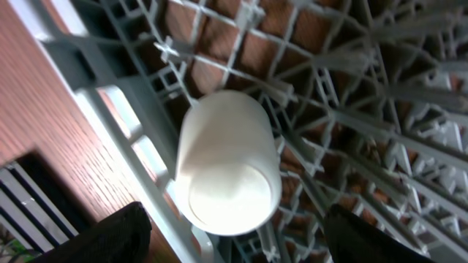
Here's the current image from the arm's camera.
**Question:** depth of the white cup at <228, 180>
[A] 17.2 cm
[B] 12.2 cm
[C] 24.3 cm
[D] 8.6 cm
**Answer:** B

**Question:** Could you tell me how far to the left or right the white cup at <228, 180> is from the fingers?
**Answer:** 0.3 cm to the left

